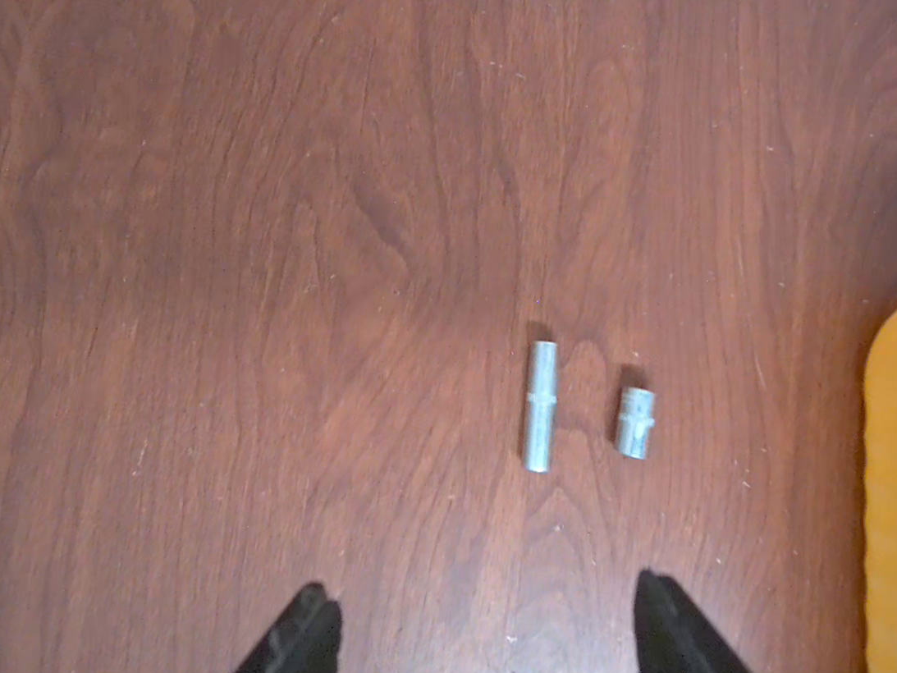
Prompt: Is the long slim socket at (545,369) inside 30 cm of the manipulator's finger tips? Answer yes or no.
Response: Yes.

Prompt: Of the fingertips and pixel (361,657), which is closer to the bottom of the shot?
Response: Pixel (361,657).

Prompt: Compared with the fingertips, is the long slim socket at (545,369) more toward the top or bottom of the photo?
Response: Top.

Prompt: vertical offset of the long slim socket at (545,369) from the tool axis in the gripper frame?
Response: Down by 4.1 cm.

